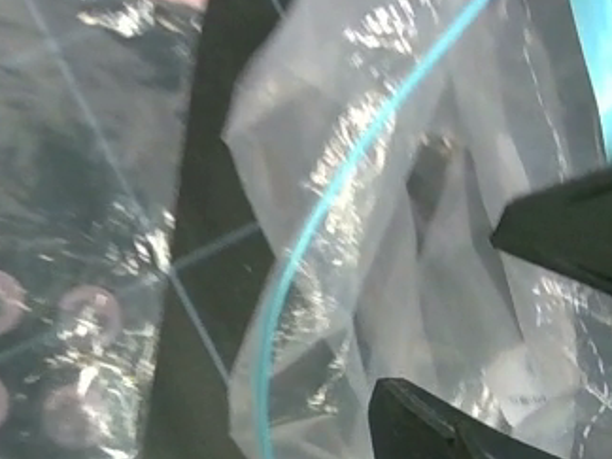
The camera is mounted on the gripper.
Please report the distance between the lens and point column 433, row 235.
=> Approximately 35.8 centimeters.
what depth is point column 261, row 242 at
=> Depth: 32.7 centimeters.
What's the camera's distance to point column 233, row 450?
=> I'd estimate 30.3 centimeters.
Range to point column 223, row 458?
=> 30.1 centimeters from the camera.
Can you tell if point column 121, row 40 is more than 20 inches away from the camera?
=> No.
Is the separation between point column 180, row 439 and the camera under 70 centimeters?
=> Yes.
